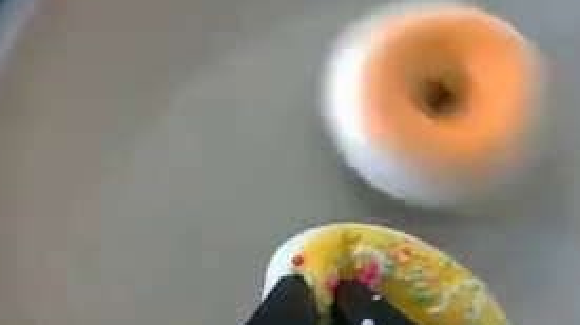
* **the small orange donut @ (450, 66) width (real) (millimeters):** 39
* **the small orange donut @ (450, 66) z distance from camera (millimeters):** 151
